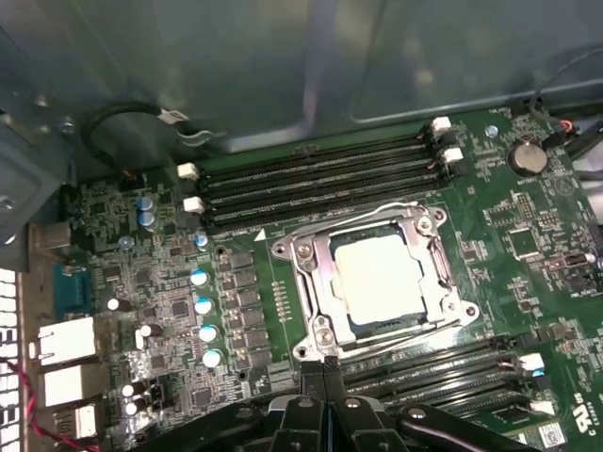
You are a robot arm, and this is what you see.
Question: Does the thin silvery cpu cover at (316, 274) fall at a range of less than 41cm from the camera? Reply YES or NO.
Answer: YES

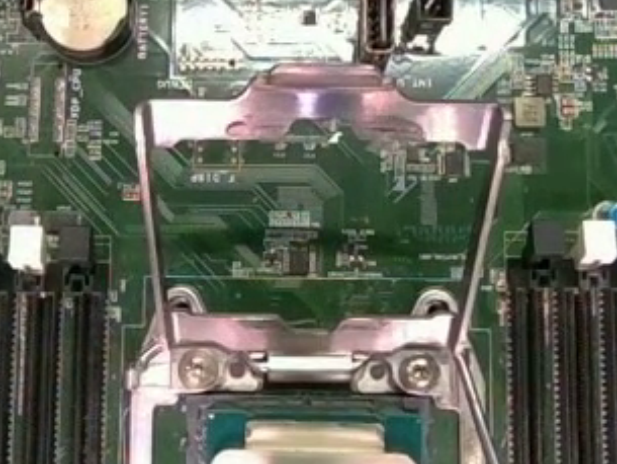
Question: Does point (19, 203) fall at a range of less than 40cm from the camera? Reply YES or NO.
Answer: YES

